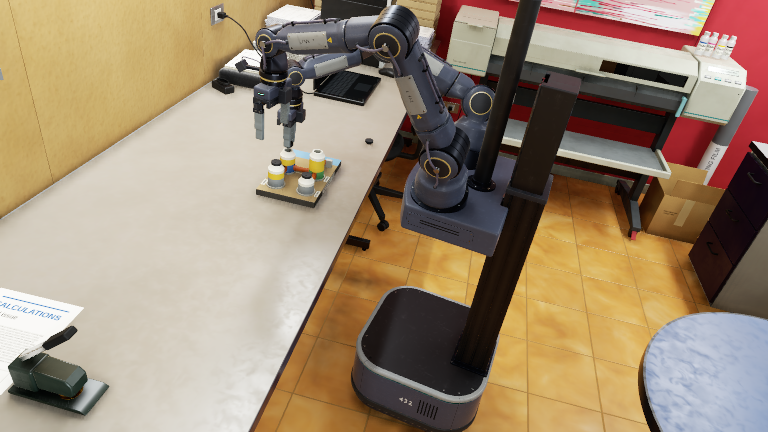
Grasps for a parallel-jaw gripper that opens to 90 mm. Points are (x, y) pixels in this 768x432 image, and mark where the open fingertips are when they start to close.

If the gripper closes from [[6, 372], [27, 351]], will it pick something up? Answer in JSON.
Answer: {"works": false, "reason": "slips"}

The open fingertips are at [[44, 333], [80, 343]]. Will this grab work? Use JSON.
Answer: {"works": true}

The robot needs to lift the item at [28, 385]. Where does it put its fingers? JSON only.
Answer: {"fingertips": [[30, 336], [85, 338]]}

